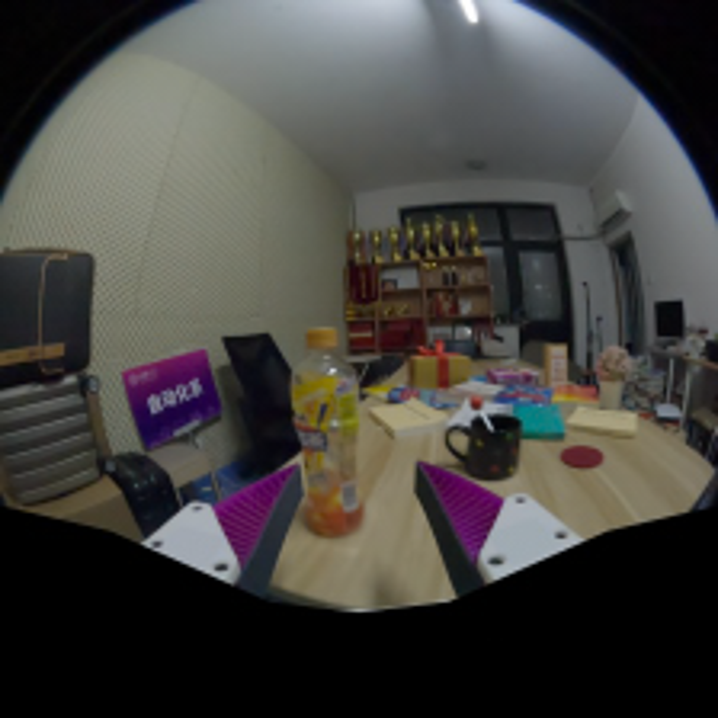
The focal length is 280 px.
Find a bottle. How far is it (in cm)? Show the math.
Pixel: (328, 434)
Edge pixels: (300, 434), (358, 431)
Size in pixels = √((358 - 300)² + (434 - 431)²) = 58 px
Physical size ≈ 5.5 cm
Distance from the camera = focal length × physical size / size in pixels = 280 × 5.5 / 58 = 26.6 cm
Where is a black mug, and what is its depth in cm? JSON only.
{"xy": [485, 443], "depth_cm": 35.9}
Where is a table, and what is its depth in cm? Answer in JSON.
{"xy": [386, 552], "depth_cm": 23.1}
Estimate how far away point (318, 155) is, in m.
2.532
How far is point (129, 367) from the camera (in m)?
1.017
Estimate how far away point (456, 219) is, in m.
3.265
